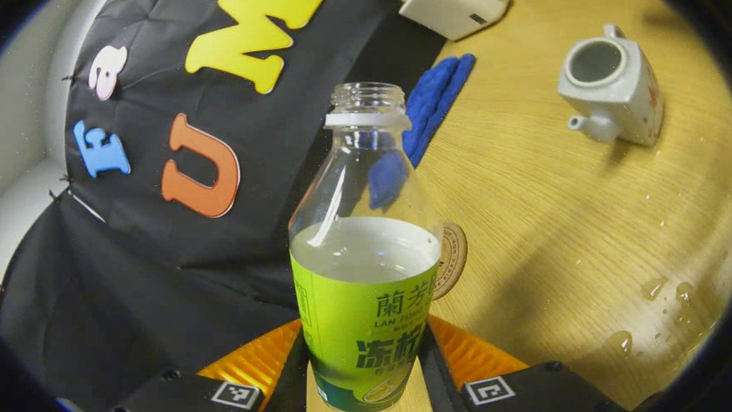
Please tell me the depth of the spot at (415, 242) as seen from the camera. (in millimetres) Roughly 88 mm
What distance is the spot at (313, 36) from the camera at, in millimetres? Roughly 491 mm
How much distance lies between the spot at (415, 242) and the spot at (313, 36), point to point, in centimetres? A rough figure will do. Roughly 63 cm
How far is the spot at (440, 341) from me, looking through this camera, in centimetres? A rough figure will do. Roughly 10 cm
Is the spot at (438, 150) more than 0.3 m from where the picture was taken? Yes
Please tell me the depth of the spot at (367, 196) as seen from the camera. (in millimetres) Roughly 88 mm
